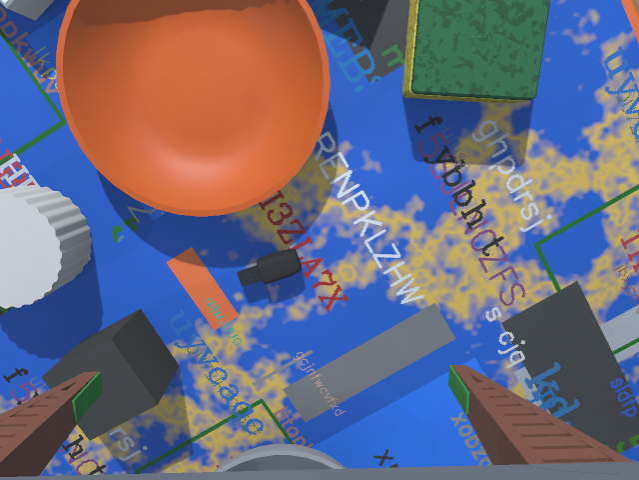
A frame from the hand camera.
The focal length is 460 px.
The cap seen at (39, 243) lies to the gripper's left.
For the fingers to point right at the bowl seen at (194, 97), the wrist-cam view says move up.
Right now, the plug seen at (272, 268) is 11 centimeters from the gripper tips.
Lining up the fingers on point (181, 129) means moving them 5 centimeters left and 8 centimeters up.
The gripper is lined up with point (10, 185) once it moves 15 centimeters left and 5 centimeters up.
The gripper is lined up with point (110, 81) once it moves 9 centimeters left and 10 centimeters up.
